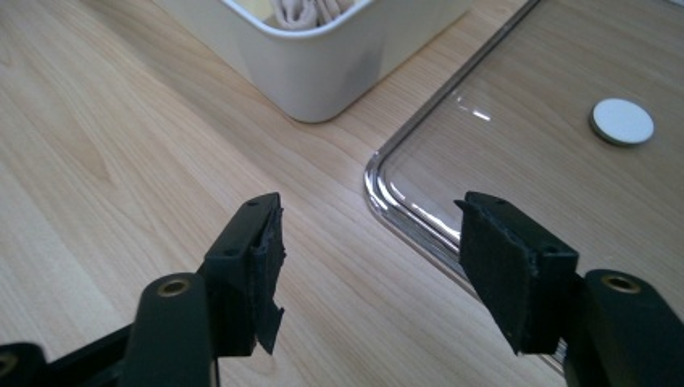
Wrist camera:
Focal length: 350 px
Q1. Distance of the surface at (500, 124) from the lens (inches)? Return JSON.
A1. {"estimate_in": 9.0}

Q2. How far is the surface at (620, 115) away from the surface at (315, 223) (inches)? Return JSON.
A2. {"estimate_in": 8.1}

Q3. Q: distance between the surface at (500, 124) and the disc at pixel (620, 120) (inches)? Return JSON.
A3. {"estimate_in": 2.9}

